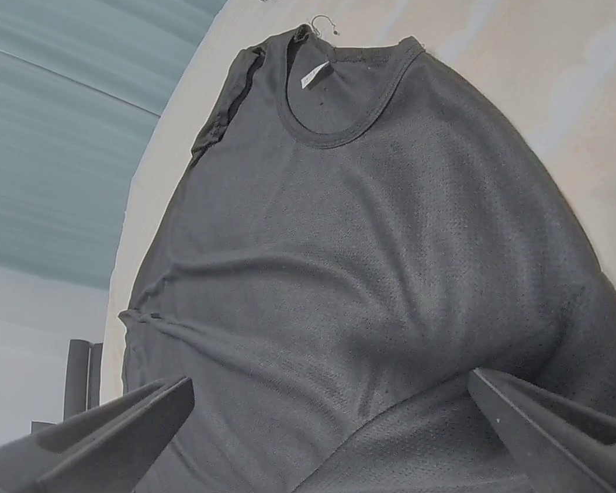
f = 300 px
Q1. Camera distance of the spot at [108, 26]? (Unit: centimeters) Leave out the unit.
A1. 108.5

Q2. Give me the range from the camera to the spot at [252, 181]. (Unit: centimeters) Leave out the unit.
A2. 26.3

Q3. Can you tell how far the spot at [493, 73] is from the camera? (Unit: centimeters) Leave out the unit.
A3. 11.2

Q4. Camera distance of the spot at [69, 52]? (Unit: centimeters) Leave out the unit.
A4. 109.9

